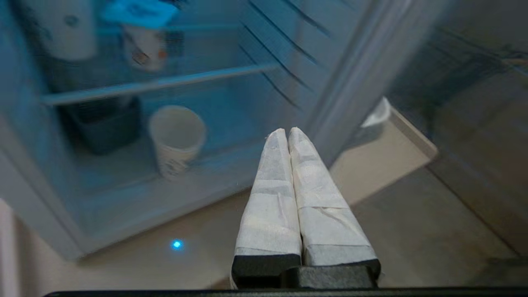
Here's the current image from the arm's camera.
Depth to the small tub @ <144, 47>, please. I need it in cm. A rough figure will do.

29

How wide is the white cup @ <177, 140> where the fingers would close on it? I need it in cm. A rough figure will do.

7

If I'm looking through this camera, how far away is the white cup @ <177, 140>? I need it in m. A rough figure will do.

0.37

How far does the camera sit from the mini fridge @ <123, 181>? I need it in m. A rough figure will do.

0.39

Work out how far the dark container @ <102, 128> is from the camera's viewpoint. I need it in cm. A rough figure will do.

37

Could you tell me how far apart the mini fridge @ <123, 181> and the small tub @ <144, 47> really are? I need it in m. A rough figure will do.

0.20

